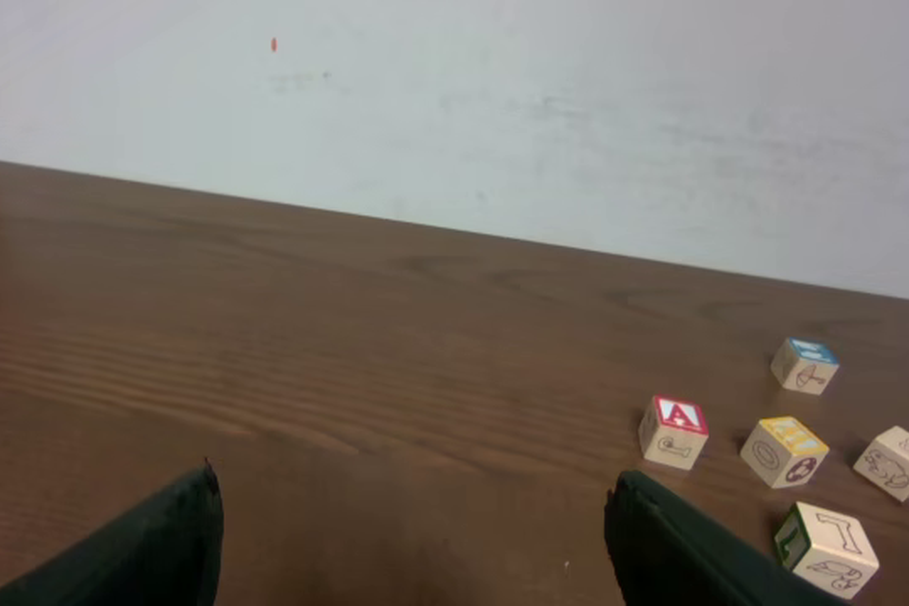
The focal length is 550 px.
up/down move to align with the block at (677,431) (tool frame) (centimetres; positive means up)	-13.9
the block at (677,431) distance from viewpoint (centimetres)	32.5
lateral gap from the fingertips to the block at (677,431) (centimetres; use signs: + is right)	+15.7
